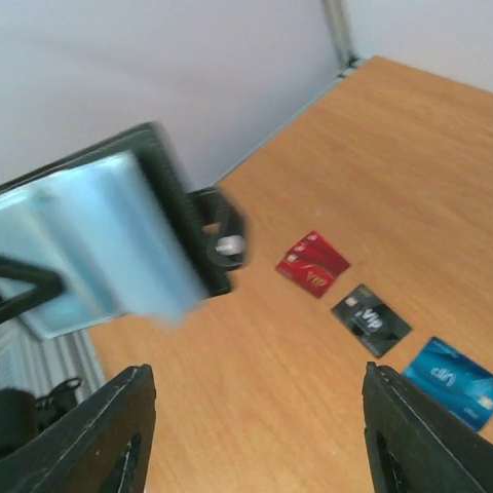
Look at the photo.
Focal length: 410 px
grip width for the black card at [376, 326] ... 5.1 centimetres
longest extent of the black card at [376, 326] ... 8.0 centimetres
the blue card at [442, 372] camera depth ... 41.2 centimetres
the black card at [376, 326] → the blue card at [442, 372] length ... 8.4 centimetres
